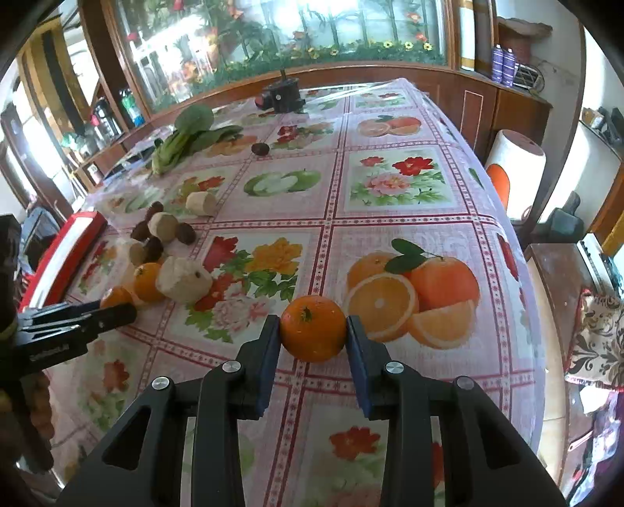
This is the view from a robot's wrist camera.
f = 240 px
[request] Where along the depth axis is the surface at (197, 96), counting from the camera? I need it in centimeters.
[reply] 101.3cm
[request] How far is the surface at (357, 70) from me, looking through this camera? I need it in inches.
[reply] 33.4in
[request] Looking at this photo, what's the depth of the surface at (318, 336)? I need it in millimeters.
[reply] 101mm
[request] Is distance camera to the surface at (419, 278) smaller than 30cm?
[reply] Yes
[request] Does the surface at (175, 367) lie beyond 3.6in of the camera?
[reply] Yes
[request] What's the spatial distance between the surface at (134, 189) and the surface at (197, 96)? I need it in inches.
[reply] 42.7in
